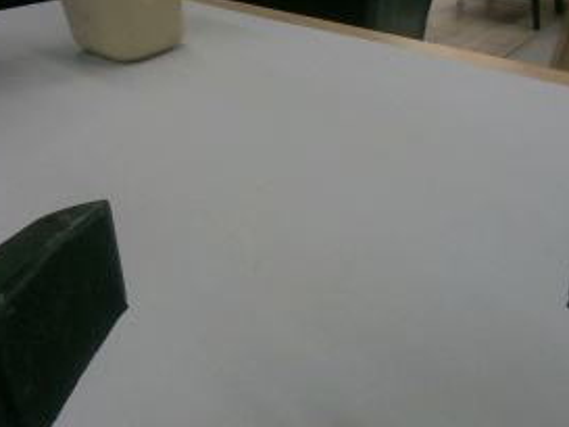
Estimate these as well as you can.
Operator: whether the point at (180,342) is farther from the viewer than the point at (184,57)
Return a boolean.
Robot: False
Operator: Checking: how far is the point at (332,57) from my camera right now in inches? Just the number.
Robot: 16.4
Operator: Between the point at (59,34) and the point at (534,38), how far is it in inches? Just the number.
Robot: 121.1
